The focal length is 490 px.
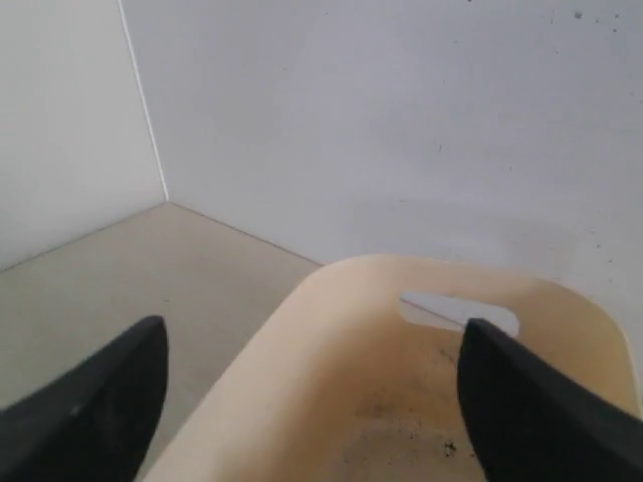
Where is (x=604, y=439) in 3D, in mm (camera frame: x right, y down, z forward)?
(40, 31, 71)

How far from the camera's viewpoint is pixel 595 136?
31.6cm

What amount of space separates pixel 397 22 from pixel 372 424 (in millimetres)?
312

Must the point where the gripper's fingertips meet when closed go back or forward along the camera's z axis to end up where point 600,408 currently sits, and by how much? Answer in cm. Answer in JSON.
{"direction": "back", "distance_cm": 3.9}

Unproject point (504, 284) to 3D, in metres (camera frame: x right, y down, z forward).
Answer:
(0.108, 0.037, 0.291)

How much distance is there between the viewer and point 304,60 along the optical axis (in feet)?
1.564

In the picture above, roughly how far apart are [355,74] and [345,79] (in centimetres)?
1.4

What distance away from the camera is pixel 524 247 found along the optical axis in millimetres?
386

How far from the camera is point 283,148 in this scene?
555 mm

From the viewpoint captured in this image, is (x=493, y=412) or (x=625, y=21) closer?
(x=493, y=412)

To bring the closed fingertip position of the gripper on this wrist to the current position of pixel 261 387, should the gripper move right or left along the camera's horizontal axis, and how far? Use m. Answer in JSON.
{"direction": "left", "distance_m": 0.031}

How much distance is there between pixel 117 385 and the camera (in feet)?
0.280

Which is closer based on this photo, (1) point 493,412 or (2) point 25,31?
(1) point 493,412

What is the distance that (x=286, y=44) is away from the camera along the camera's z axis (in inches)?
19.16

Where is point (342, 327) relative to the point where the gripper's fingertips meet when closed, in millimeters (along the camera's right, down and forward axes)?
(15, 39, 208)

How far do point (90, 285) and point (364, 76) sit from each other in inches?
16.50

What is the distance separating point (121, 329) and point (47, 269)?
20.9 cm

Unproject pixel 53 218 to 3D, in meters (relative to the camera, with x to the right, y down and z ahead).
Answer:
(-0.381, -0.003, 0.716)

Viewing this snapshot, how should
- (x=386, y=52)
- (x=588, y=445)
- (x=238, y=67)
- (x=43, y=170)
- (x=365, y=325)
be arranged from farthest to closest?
(x=43, y=170)
(x=238, y=67)
(x=386, y=52)
(x=365, y=325)
(x=588, y=445)

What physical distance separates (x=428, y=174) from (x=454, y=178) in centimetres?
2.5

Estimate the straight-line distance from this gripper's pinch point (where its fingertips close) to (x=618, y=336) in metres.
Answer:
0.198

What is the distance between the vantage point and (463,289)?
0.999ft

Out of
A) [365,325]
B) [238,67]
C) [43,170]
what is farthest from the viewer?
[43,170]

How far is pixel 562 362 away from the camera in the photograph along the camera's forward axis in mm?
296

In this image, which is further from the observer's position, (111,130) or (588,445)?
(111,130)

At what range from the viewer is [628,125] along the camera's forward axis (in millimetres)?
300

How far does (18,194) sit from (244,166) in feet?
1.028
